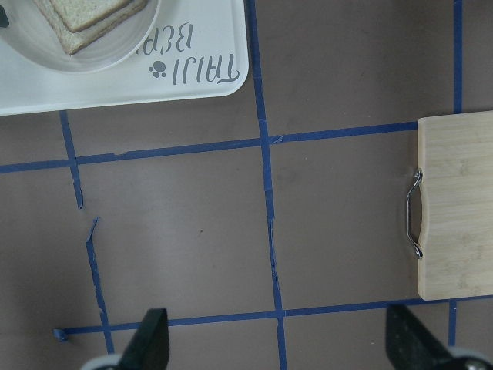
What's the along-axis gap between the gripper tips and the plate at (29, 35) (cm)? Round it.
28 cm.
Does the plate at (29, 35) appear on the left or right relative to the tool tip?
Left.
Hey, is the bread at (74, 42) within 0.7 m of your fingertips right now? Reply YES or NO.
YES.
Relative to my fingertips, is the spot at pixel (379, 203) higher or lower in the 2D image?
Higher.
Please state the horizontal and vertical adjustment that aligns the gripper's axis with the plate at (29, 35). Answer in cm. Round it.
27 cm left and 21 cm up.
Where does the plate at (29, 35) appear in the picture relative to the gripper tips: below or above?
Above.
